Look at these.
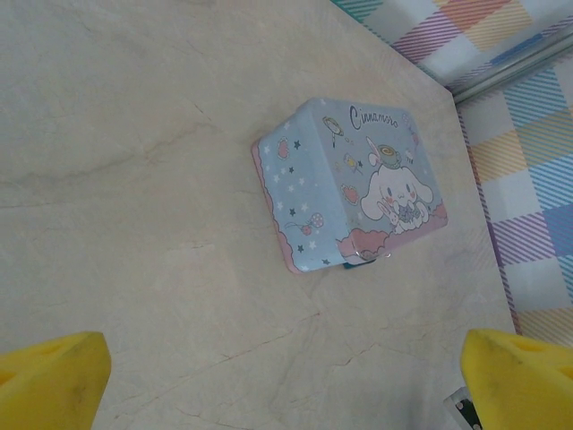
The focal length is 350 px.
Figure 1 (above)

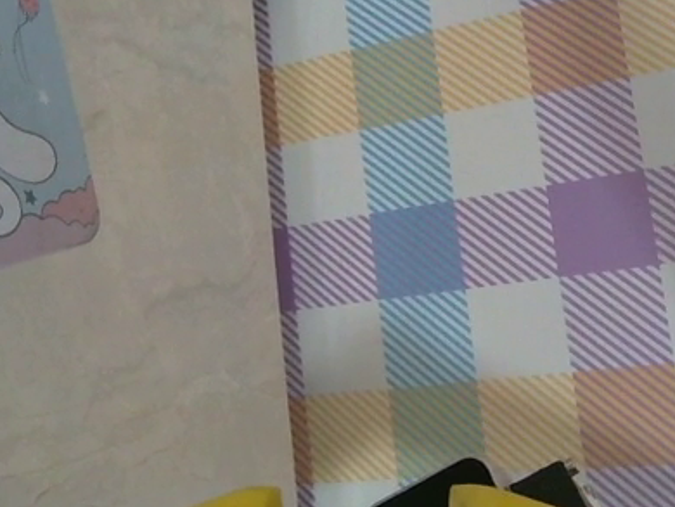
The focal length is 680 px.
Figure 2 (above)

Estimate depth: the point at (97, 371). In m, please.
approximately 0.384m
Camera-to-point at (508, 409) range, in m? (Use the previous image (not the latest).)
approximately 0.076m
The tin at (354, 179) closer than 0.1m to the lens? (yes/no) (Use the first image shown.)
no
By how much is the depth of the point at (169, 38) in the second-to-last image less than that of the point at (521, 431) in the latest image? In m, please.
0.339m
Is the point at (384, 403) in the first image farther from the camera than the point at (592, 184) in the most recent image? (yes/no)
no
